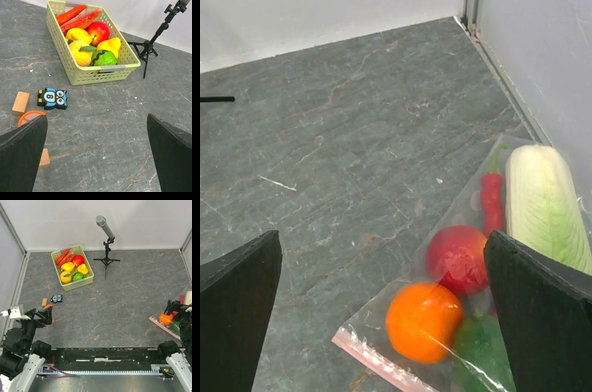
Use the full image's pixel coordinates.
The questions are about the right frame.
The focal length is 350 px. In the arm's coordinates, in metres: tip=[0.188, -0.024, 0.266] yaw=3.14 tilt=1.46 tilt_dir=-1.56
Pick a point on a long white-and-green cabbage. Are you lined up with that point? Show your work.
Long white-and-green cabbage: at (545, 208)
Spot straight below the gripper: (409, 335)
Error right in the picture ~ 0.144 m
Error up in the picture ~ 0.118 m
Picture right, in the arm's axes = (cos(yaw), sin(yaw)) = (cos(3.14), sin(3.14)) = (-1.000, 0.002)
Picture up, in the arm's axes = (-sin(yaw), cos(yaw)) = (-0.002, -1.000)
Move = error right * picture right + error up * picture up = 0.144 * (-1.000, 0.002) + 0.118 * (-0.002, -1.000) = (-0.144, -0.118) m
New position = tip + move = (0.188, -0.024) + (-0.144, -0.118) = (0.044, -0.142) m
Length of the move = sqrt((-0.144)**2 + (-0.118)**2) = 0.186 m
Lined up (within 0.02 m)? 0.186 >= 0.02, so no
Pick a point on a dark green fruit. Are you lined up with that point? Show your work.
Dark green fruit: at (482, 351)
Spot straight below the gripper: (409, 335)
Error right in the picture ~ 0.060 m
Error up in the picture ~ -0.017 m
Picture right, in the arm's axes = (cos(yaw), sin(yaw)) = (cos(3.14), sin(3.14)) = (-1.000, 0.002)
Picture up, in the arm's axes = (-sin(yaw), cos(yaw)) = (-0.002, -1.000)
Move = error right * picture right + error up * picture up = 0.060 * (-1.000, 0.002) + (-0.017) * (-0.002, -1.000) = (-0.060, 0.017) m
New position = tip + move = (0.188, -0.024) + (-0.060, 0.017) = (0.128, -0.007) m
Length of the move = sqrt((-0.060)**2 + 0.017**2) = 0.062 m
Lined up (within 0.02 m)? 0.062 >= 0.02, so no
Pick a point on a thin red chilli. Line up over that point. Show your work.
Thin red chilli: at (491, 196)
Spot straight below the gripper: (409, 335)
Error right in the picture ~ 0.102 m
Error up in the picture ~ 0.160 m
Picture right, in the arm's axes = (cos(yaw), sin(yaw)) = (cos(3.14), sin(3.14)) = (-1.000, 0.002)
Picture up, in the arm's axes = (-sin(yaw), cos(yaw)) = (-0.002, -1.000)
Move = error right * picture right + error up * picture up = 0.102 * (-1.000, 0.002) + 0.160 * (-0.002, -1.000) = (-0.102, -0.160) m
New position = tip + move = (0.188, -0.024) + (-0.102, -0.160) = (0.086, -0.184) m
Length of the move = sqrt((-0.102)**2 + (-0.160)**2) = 0.190 m
Lined up before moving (within 0.02 m)? 0.190 >= 0.02, so no
